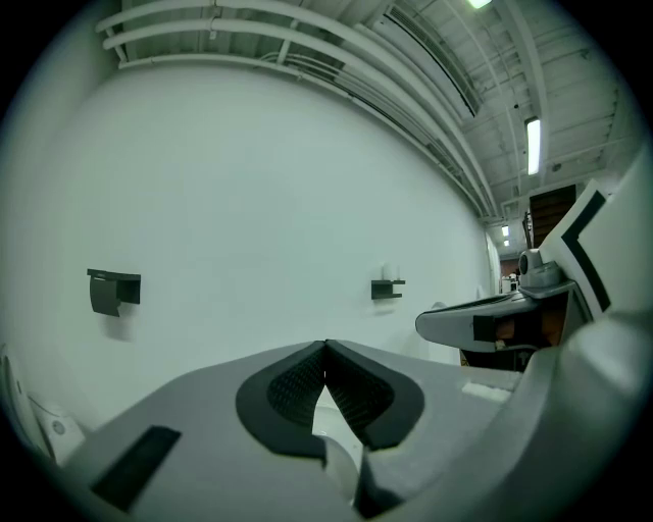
Q: How far away from the viewer does the point at <421, 297> sit in cm? Use a full sentence.
A: The distance from the camera to the point at <421, 297> is 99.6cm.
Q: camera-to-point at <392, 219> minus camera-to-point at <307, 132> in cm? Use a full sentence.
A: From the camera, the point at <392, 219> is more distant than the point at <307, 132> by 21.2cm.
Q: whats closer to the camera the point at <436, 353> or the point at <222, 285>
Use a full sentence.
A: Measured from the camera, the closer of the point at <436, 353> and the point at <222, 285> is the point at <222, 285>.
Q: depth from camera for the point at <204, 336>
In cm, please. Use a full sentence.
A: The image puts the point at <204, 336> at a depth of 42.2cm.
Q: Please give distance of the point at <436, 353> from the point at <392, 219>. In cm, please. Use a full sentence.
A: Measured point to point, the point at <436, 353> and the point at <392, 219> are 119.0cm apart.
Q: The point at <352, 230> — depth in cm? Use a full sentence.
A: The point at <352, 230> has a depth from the camera of 77.3cm.
Q: Next, the distance between the point at <307, 132> and the point at <222, 285>. In cm, please. Use a full sentence.
A: A straight line from the point at <307, 132> to the point at <222, 285> would be 90.3cm long.
Q: I'm wondering how far the point at <204, 336> is from the point at <352, 230>. In cm, please. Use a full sentence.
A: A string stretched from the point at <352, 230> to the point at <204, 336> would measure 78.1cm.
